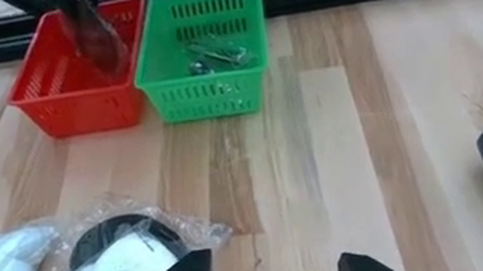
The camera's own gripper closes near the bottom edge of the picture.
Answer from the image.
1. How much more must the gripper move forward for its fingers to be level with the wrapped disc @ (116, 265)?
Roughly 7.3 in
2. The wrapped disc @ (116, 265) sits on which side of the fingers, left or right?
Left
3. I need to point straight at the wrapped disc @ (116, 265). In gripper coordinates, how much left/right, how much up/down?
Left 3.4 in; down 4.2 in
